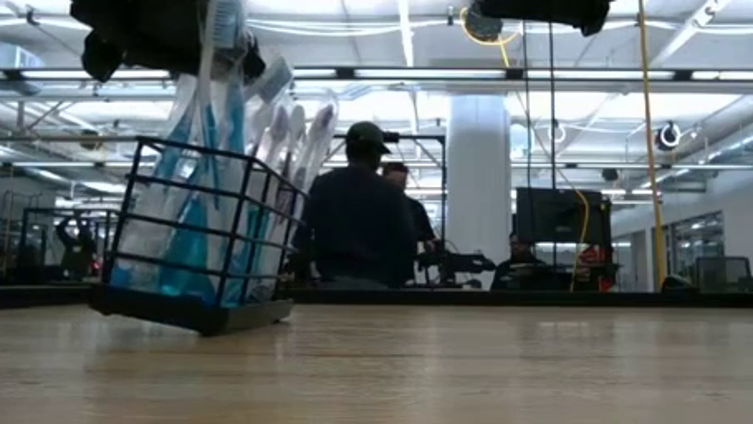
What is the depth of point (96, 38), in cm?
35.6
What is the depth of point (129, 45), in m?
0.343
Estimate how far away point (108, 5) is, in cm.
33.0
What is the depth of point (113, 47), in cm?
38.7
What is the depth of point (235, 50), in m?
0.335
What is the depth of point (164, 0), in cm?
30.4
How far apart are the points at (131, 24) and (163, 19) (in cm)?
5.3
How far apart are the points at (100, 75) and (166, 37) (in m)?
0.098
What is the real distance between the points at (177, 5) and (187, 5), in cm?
0.6
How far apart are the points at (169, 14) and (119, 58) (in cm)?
11.7
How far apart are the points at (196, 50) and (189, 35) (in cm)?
1.2
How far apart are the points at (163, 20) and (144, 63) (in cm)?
5.8
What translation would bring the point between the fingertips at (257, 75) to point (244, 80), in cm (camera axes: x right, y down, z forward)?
-1.0, 0.3, 0.3
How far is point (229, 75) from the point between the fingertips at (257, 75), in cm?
1.8
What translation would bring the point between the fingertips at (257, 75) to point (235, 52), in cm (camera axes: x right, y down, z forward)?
-0.6, -0.8, -2.3
